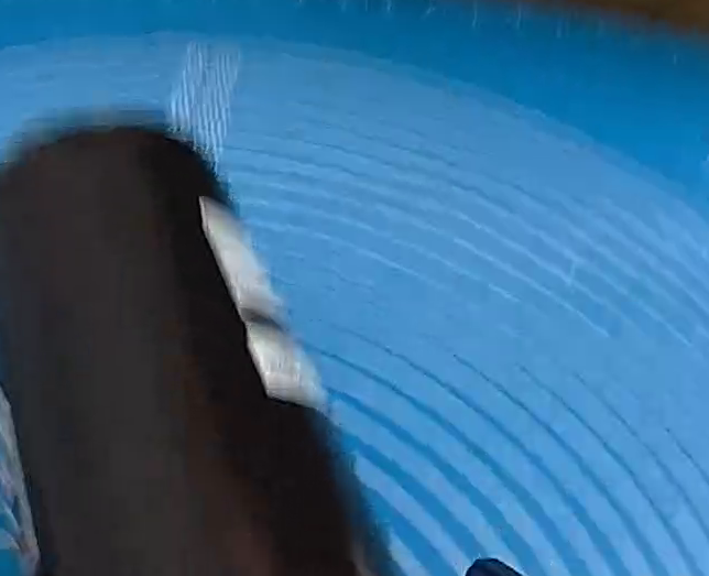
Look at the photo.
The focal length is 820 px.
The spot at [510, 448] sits 8 in from the camera.
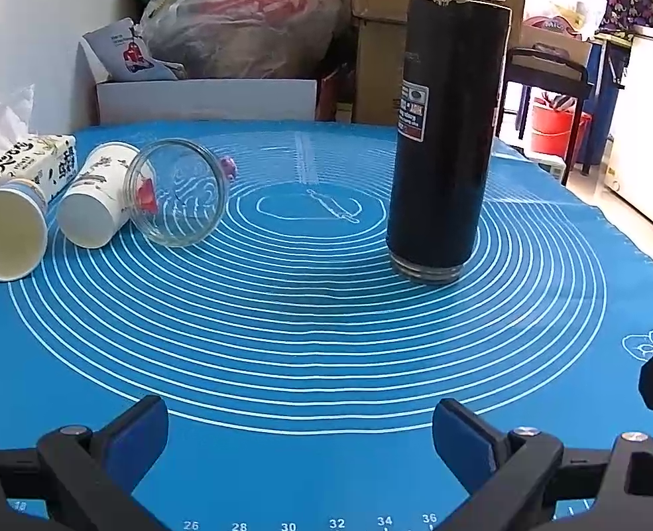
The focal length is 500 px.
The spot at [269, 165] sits 21 in from the camera.
